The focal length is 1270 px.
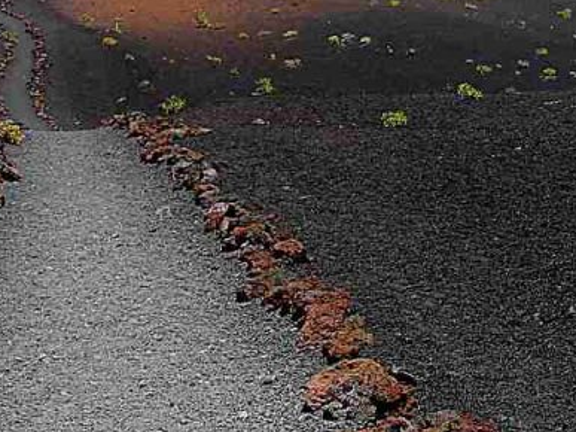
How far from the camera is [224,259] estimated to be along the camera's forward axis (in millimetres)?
18690

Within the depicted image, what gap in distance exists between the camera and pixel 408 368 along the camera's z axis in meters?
13.8

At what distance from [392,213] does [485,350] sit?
5.82 m

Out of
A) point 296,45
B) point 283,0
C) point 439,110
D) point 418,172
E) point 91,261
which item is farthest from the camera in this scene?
point 283,0

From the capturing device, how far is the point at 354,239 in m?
18.6

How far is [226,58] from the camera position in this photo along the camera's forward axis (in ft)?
131

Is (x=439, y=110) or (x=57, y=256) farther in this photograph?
(x=439, y=110)

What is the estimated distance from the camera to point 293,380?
1434cm

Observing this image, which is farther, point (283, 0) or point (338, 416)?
point (283, 0)

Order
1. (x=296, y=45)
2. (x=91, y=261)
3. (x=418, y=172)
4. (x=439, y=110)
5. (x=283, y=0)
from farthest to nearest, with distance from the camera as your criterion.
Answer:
(x=283, y=0)
(x=296, y=45)
(x=439, y=110)
(x=418, y=172)
(x=91, y=261)

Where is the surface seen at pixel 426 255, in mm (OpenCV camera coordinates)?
(1894, 542, 17780)

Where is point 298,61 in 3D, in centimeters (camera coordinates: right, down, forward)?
(31, -481, 3981)

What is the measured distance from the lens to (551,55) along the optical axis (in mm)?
44745

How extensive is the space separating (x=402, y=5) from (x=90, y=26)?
1304 cm

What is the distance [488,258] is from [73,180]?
9.50 metres

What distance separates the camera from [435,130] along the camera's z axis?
25.7m

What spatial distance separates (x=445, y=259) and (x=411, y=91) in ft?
69.8

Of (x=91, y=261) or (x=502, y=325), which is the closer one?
(x=502, y=325)

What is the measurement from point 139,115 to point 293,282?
14808mm

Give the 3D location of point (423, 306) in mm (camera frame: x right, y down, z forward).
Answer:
(1643, 1100, 15769)

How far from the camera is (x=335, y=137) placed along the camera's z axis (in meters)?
25.5

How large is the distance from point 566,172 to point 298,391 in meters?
9.25

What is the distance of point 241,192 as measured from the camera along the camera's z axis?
70.3ft
